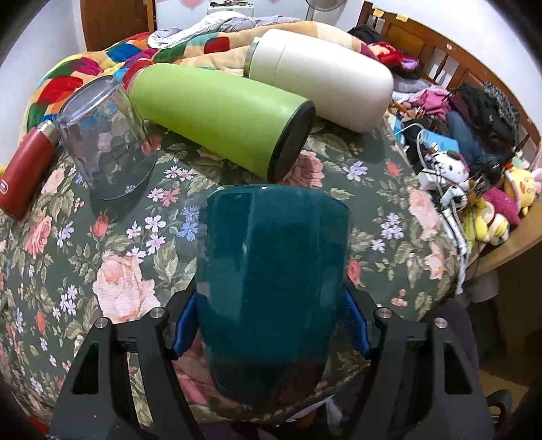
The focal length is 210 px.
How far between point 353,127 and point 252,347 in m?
0.194

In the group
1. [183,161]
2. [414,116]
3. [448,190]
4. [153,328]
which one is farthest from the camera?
[414,116]

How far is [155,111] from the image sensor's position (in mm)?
135

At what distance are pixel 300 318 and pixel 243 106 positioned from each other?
0.381 feet

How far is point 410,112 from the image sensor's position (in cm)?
65.8

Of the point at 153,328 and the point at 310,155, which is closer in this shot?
the point at 153,328

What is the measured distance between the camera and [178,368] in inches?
3.60

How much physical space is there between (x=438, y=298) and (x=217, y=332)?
0.591 feet

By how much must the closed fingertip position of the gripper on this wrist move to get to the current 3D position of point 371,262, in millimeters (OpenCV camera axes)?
(73, -3, 7)

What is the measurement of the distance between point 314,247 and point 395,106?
88.1 centimetres

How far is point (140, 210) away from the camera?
0.133 metres

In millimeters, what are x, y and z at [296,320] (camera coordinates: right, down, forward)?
(9, 36, 68)

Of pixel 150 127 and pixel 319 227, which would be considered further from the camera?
pixel 150 127

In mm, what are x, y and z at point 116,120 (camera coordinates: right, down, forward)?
(-104, -66, 100)

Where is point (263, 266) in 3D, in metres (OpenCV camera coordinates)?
(-0.003, 0.015, 0.064)

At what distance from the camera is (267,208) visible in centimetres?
6.5

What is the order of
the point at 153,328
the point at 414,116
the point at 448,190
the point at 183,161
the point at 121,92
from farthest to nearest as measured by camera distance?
the point at 414,116 > the point at 448,190 > the point at 183,161 > the point at 121,92 > the point at 153,328

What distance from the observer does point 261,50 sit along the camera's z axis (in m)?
0.140

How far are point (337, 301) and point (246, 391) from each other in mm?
58

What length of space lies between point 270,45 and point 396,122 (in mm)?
690

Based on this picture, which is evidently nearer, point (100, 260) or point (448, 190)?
point (100, 260)

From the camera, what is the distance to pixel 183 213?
0.137 meters

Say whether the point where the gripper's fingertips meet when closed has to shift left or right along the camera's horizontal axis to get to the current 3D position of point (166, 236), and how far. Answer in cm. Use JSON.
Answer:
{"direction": "left", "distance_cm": 7.0}

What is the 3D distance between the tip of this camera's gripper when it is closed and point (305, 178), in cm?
7.8

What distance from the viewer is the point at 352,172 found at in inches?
6.78

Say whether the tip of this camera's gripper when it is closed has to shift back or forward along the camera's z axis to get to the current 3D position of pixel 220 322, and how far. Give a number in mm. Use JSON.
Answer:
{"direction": "back", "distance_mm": 61}

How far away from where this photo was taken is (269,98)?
11.2 centimetres
